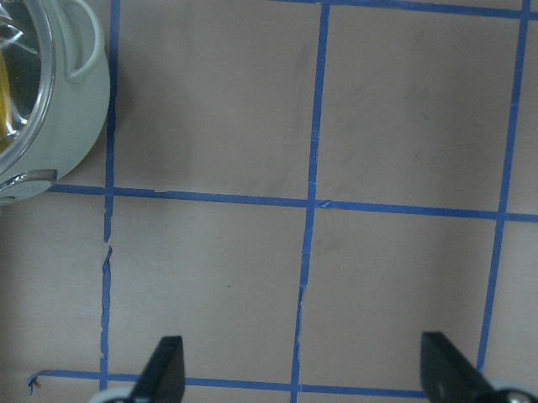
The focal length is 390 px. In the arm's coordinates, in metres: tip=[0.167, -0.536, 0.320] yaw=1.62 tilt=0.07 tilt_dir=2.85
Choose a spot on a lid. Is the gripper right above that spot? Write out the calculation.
Lid: at (25, 31)
Where the gripper would land: (277, 238)
Error right in the picture ≈ -0.263 m
Error up in the picture ≈ 0.236 m
Picture right, in the arm's axes = (cos(yaw), sin(yaw)) = (cos(1.62), sin(1.62)) = (-0.049, 0.999)
Picture up, in the arm's axes = (-sin(yaw), cos(yaw)) = (-0.999, -0.049)
Move = error right × picture right + error up × picture up = -0.263 × (-0.049, 0.999) + 0.236 × (-0.999, -0.049) = (-0.223, -0.274) m
Goal = tip + move = (0.167, -0.536) + (-0.223, -0.274) = (-0.056, -0.810) m
Length of the move = √((-0.223)² + (-0.274)²) = 0.353 m
Lined up (within 0.02 m)? 0.353 ≥ 0.02, so no
